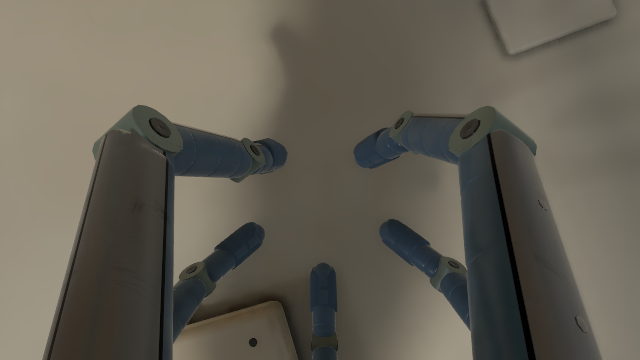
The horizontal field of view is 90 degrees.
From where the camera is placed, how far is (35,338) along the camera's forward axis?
0.291 metres

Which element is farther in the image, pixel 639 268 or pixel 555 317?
pixel 639 268

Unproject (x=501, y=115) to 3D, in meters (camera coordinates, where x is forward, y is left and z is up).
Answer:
(0.073, -0.041, 0.015)

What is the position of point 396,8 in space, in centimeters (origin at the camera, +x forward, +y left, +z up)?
(24.6, -5.8, 13.0)

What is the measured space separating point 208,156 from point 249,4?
0.228 m

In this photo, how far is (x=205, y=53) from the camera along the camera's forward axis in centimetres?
27.5

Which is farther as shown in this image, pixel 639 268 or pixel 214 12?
pixel 214 12

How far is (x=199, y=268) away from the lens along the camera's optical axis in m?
0.148

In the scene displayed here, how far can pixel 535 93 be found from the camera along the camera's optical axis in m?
0.224

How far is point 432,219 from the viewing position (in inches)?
9.14

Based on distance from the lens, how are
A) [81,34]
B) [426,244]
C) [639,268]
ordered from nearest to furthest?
[426,244] < [639,268] < [81,34]

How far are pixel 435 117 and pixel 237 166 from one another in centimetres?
6.6

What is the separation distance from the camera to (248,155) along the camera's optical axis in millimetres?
115

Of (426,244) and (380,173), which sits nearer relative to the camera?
(426,244)

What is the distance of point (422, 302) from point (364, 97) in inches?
6.14

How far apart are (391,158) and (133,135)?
0.329 ft

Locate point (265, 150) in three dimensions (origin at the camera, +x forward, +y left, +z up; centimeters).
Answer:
(13.4, 2.3, 1.2)

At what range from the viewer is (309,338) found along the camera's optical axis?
0.800 feet

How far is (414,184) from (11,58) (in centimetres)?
39.6

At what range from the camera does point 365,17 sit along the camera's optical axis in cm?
25.0

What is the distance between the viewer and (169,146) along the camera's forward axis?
7.5 centimetres

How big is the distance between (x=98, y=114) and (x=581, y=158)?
38.5 centimetres

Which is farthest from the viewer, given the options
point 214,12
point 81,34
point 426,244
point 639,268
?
point 81,34
